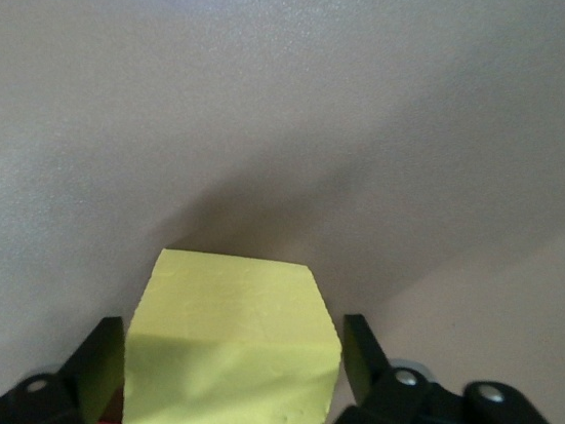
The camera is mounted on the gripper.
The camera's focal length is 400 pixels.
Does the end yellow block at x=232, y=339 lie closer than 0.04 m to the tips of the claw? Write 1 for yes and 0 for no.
0
